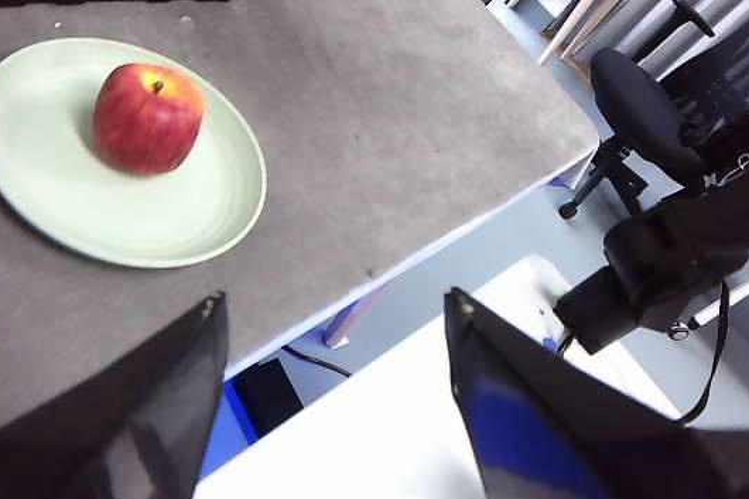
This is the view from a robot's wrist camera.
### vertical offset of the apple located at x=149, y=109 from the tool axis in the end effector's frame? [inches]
down: 1.2

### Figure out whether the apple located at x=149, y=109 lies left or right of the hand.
left

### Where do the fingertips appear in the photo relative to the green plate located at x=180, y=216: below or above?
below

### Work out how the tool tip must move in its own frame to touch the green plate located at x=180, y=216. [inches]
left: 4.4 / down: 4.3 / forward: 12.2

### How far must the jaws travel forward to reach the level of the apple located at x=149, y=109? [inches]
11.7

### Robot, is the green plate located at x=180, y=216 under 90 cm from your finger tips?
yes

